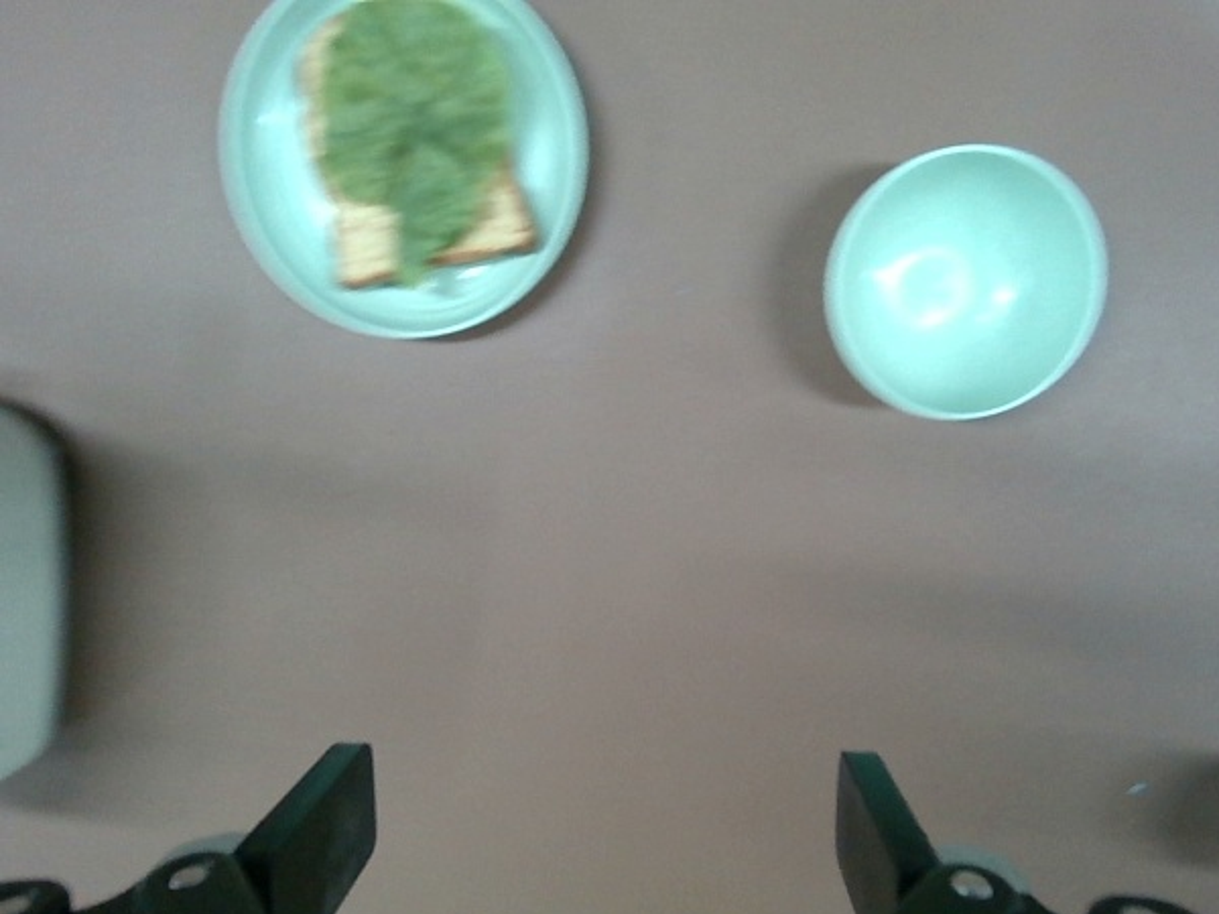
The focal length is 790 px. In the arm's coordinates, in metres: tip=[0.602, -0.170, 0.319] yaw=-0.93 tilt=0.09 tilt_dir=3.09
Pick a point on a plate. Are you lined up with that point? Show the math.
Plate: pixel (281, 212)
Spot straight below the gripper: (669, 515)
Error right in the picture ~ -0.218 m
Error up in the picture ~ 0.181 m
Picture right, in the arm's axes = (cos(yaw), sin(yaw)) = (cos(-0.93), sin(-0.93)) = (0.598, -0.802)
Picture up, in the arm's axes = (-sin(yaw), cos(yaw)) = (0.802, 0.598)
Move = error right * picture right + error up * picture up = -0.218 * (0.598, -0.802) + 0.181 * (0.802, 0.598) = (0.015, 0.283) m
Target = tip + move = (0.602, -0.170) + (0.015, 0.283) = (0.617, 0.113) m
Distance to move = sqrt(0.015**2 + 0.283**2) = 0.283 m
Lined up (within 0.02 m)? 0.283 >= 0.02, so no
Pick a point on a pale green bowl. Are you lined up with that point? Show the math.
Pale green bowl: pixel (968, 258)
Spot straight below the gripper: (669, 515)
Error right in the picture ~ 0.167 m
Error up in the picture ~ 0.145 m
Picture right, in the arm's axes = (cos(yaw), sin(yaw)) = (cos(-0.93), sin(-0.93)) = (0.598, -0.802)
Picture up, in the arm's axes = (-sin(yaw), cos(yaw)) = (0.802, 0.598)
Move = error right * picture right + error up * picture up = 0.167 * (0.598, -0.802) + 0.145 * (0.802, 0.598) = (0.216, -0.047) m
Target = tip + move = (0.602, -0.170) + (0.216, -0.047) = (0.818, -0.217) m
Distance to move = sqrt(0.216**2 + (-0.047)**2) = 0.221 m
Lined up (within 0.02 m)? 0.221 >= 0.02, so no
